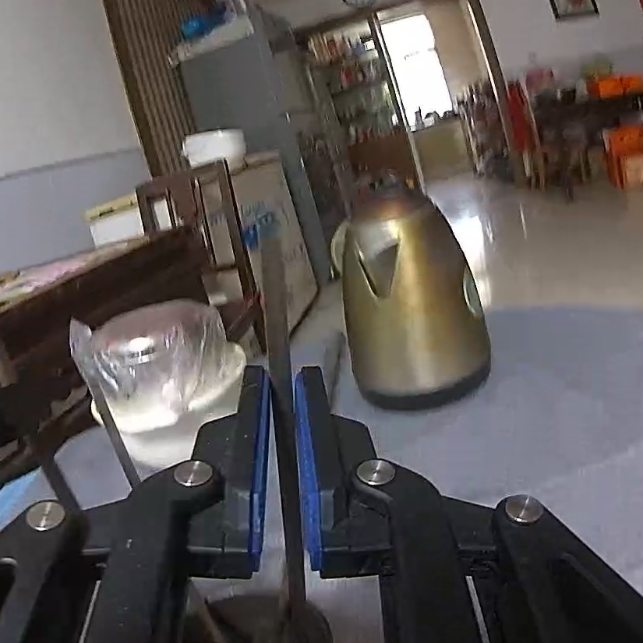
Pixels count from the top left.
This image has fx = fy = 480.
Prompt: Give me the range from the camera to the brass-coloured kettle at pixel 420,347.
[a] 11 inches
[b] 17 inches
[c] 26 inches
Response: b

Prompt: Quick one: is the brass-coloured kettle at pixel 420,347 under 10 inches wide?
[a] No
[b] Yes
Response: b

